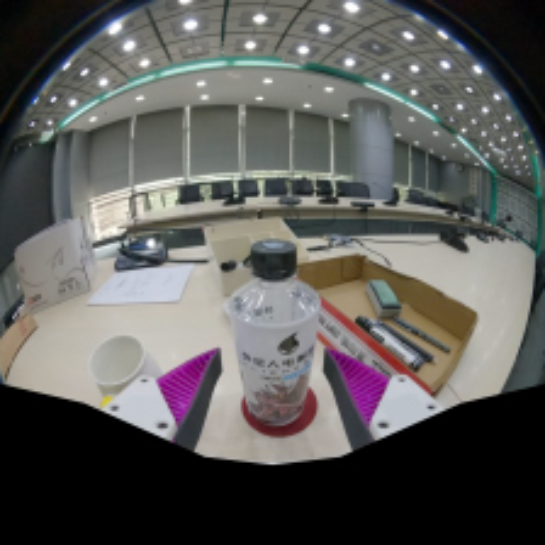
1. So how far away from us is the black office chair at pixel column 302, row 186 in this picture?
5.164 m.
